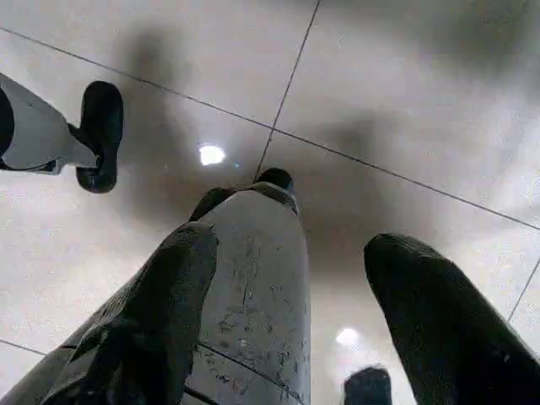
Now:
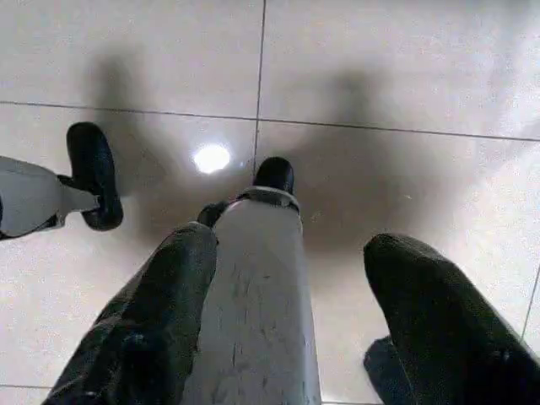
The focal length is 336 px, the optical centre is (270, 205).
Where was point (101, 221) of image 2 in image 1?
[93, 182]
